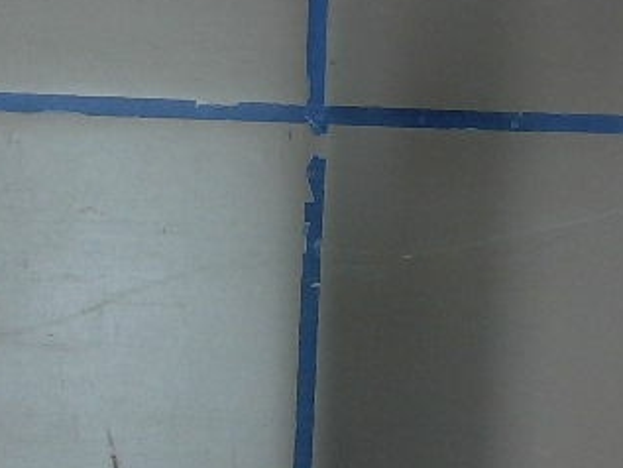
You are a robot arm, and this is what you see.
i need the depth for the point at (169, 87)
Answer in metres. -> 0.47 m, roughly.
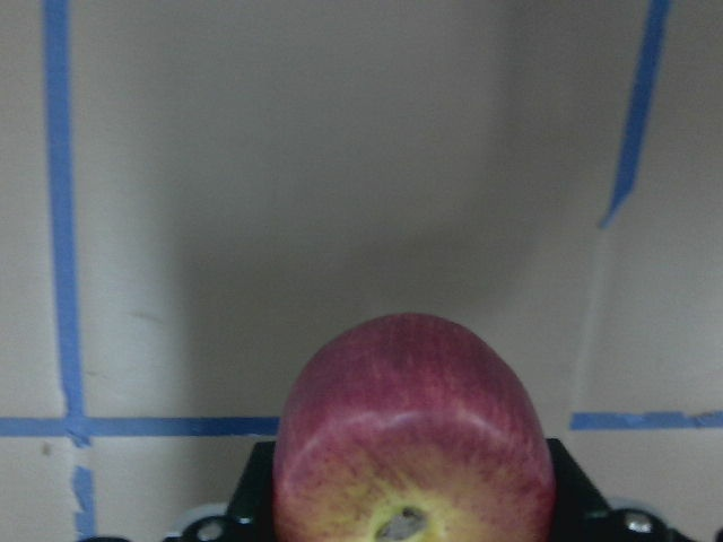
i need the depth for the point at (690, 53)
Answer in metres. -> 0.23 m, roughly.
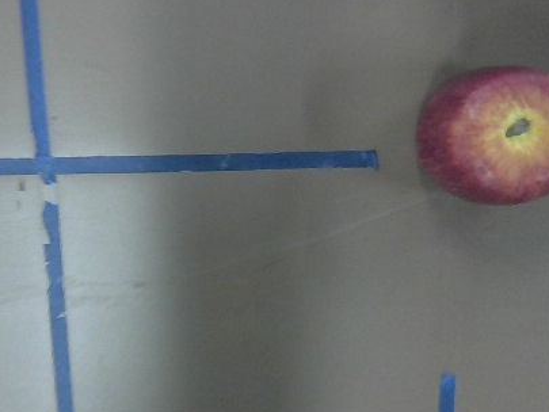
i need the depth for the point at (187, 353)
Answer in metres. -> 0.38 m, roughly.
